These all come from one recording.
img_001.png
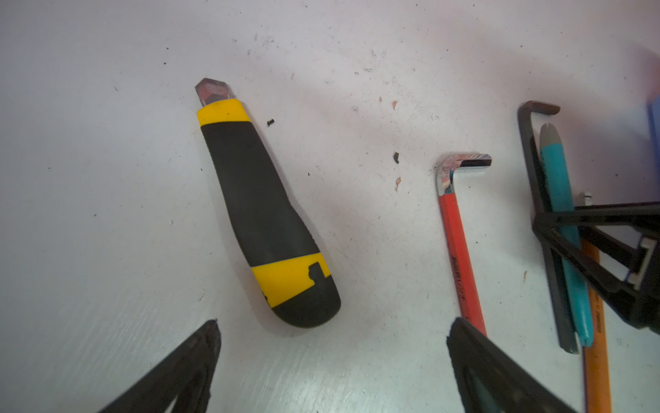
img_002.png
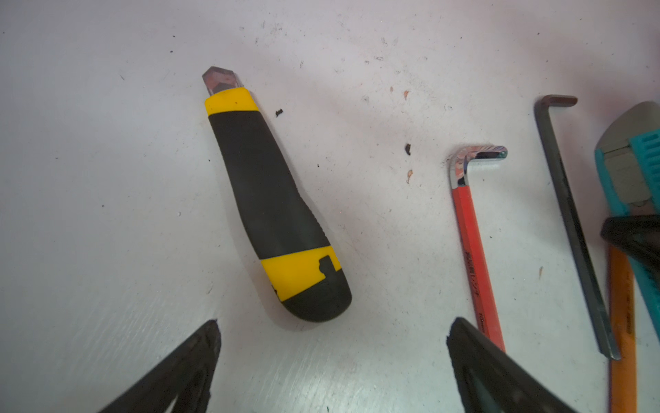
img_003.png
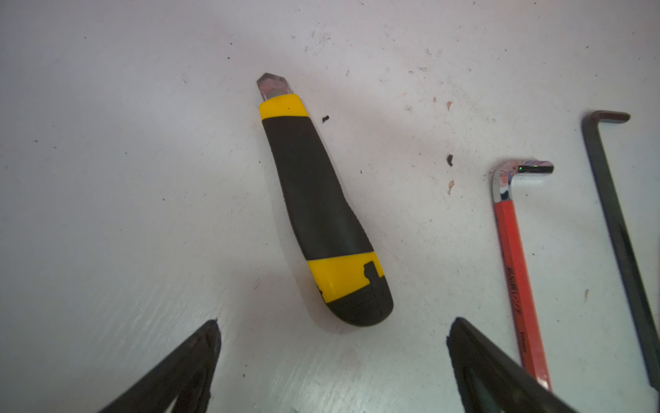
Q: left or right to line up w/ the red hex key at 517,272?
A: Easy: right.
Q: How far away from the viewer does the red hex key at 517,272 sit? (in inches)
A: Looks like 6 in.
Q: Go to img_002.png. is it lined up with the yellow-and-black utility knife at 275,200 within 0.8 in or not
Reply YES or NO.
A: NO
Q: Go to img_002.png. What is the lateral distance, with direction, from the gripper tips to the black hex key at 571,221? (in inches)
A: Roughly 8 in right for the black hex key at 571,221.
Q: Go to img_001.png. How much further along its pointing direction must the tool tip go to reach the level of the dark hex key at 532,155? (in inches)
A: 5 in forward.
